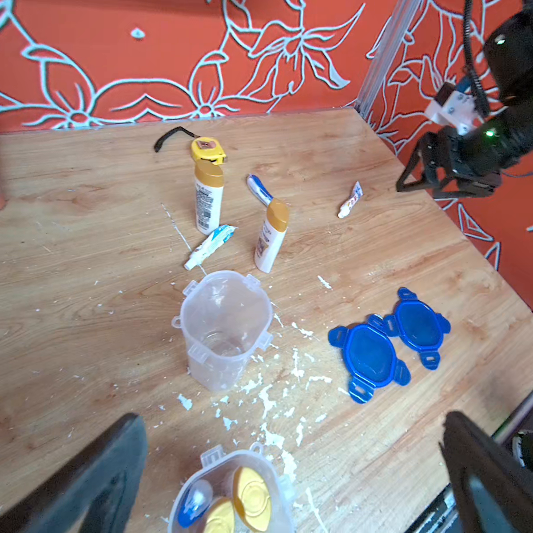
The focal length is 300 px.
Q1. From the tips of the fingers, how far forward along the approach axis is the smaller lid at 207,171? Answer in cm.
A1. Estimated 33.2 cm.

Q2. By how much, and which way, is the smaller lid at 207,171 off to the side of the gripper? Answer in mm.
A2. Roughly 112 mm left for the smaller lid at 207,171.

